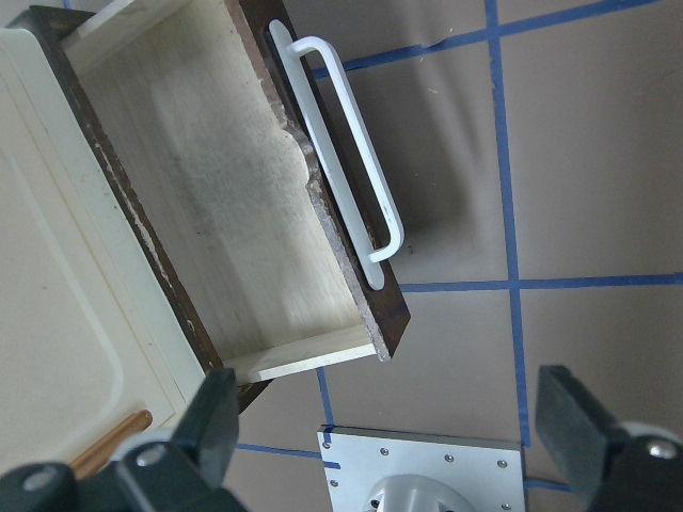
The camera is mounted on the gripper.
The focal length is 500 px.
In the left-right direction, how far is the handle at [290, 50] from the fingers? I need it in mm.
Answer: left: 57
In the left-right direction, how far is the drawer at [176, 85] from the fingers? I need it in mm.
Answer: left: 163
Check the wrist cam and decide if the hand goes up or down to aim at the drawer at [176, 85].
Answer: up
fingertips to the handle at [290, 50], forward component along the tool axis only? I need it in mm. Just the number.
Answer: 215
